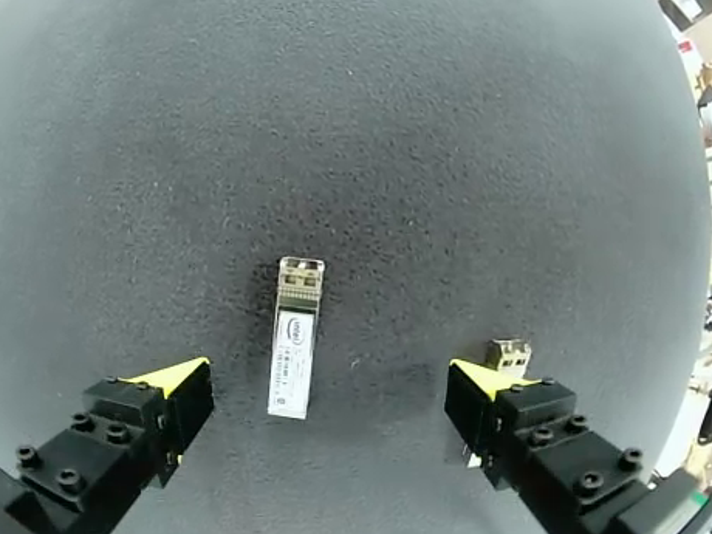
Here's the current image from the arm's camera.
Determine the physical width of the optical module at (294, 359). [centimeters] ~1.3 cm
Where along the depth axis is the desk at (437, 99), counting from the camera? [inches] ~4.5 in
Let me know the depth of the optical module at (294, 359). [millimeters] ~101 mm
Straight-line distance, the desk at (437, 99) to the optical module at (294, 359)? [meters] ~0.109 m
